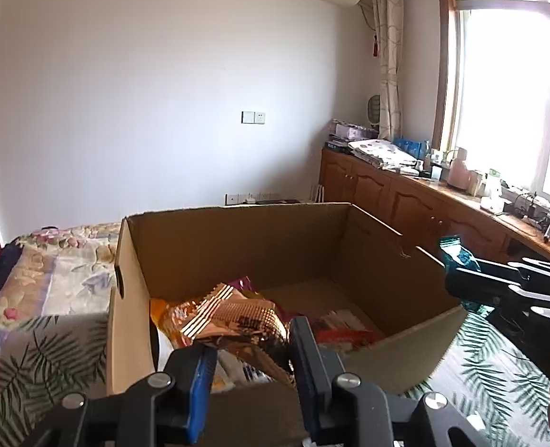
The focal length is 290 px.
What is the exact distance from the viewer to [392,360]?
18.6 centimetres

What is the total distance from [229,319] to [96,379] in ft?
0.778

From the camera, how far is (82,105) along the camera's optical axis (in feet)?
4.748

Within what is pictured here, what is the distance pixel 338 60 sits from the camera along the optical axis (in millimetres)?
2017

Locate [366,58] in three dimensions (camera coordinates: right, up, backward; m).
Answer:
(0.773, 1.381, -2.086)

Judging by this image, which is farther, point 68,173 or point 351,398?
point 68,173

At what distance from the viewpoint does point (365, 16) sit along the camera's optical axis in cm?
191.1

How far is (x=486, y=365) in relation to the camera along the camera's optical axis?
286 millimetres

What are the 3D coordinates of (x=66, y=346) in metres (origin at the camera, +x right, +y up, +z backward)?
(-0.237, -0.136, -0.250)

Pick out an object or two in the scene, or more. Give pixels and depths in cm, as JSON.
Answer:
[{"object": "gold foil snack packet", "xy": [239, 323], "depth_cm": 10.2}, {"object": "open cardboard box", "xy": [410, 342], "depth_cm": 18.3}]

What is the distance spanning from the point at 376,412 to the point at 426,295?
0.884 feet

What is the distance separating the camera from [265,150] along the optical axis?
2.104m

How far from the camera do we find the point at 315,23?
1822 millimetres

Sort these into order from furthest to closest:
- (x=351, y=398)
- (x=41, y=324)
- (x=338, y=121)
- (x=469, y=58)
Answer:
(x=338, y=121) > (x=469, y=58) > (x=41, y=324) > (x=351, y=398)

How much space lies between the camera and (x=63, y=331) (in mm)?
266

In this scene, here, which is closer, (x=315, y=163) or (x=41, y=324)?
(x=41, y=324)

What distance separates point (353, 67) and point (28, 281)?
2.455 metres

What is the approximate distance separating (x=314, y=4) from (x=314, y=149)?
3.942 feet
